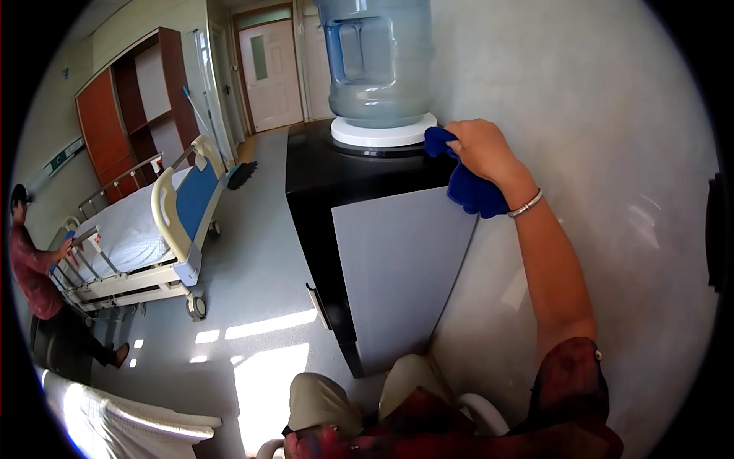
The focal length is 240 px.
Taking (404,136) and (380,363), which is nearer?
(404,136)

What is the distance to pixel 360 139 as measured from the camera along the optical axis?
36.8 cm

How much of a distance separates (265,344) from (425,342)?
2.648 feet

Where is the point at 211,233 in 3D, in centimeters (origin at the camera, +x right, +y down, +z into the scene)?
(-134.9, 1.7, 172.9)

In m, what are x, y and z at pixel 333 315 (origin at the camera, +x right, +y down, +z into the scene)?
(-0.069, 0.172, 0.461)

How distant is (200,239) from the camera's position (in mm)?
1011

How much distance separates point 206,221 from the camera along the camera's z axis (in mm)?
1105

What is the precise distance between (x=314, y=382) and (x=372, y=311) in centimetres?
26.3

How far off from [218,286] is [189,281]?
0.467 meters

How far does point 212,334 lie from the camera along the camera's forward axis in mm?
1043

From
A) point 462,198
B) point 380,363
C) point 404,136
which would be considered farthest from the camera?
point 380,363

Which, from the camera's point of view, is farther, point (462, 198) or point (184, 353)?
point (184, 353)

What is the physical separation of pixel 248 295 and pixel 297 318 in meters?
0.378

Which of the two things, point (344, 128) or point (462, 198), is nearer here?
point (462, 198)

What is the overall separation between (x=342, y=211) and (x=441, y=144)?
6.64 inches

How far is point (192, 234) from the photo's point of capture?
950mm

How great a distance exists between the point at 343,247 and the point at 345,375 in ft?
2.944

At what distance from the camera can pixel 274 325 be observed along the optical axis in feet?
3.712

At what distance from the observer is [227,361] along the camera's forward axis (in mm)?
930

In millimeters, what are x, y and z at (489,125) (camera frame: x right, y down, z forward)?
(153, -133, 245)

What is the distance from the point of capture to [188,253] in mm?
866

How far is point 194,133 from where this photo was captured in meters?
2.059

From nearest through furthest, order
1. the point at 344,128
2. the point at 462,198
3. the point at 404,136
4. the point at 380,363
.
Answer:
the point at 462,198, the point at 404,136, the point at 344,128, the point at 380,363
